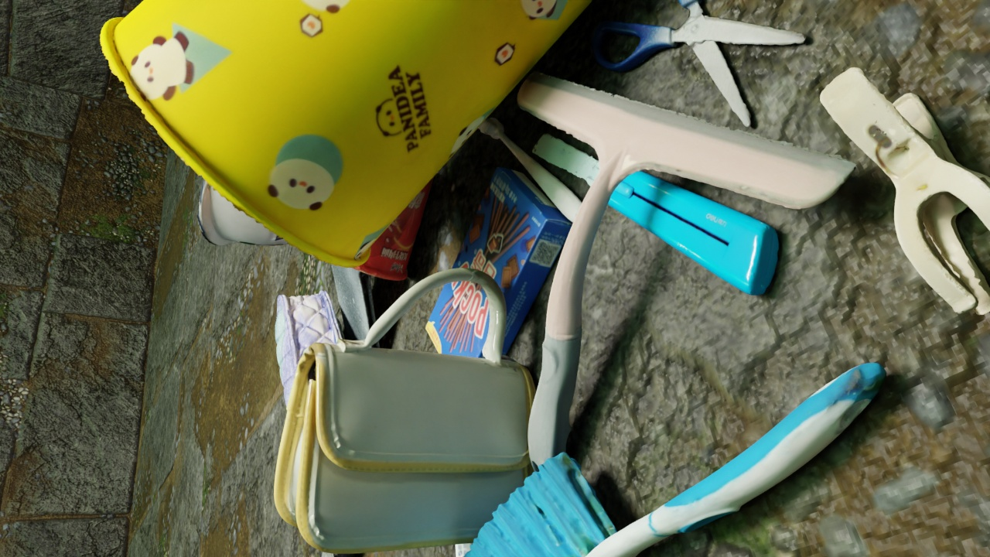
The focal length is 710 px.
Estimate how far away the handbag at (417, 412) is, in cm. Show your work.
Opposite edges: (427, 276), (427, 547)
Physical span ≈ 17.3 cm
Span in the image = 547 - 276 = 271 px
Depth = focal length * physical span / span in the image = 710 * 17.3 / 271 = 45.3 cm
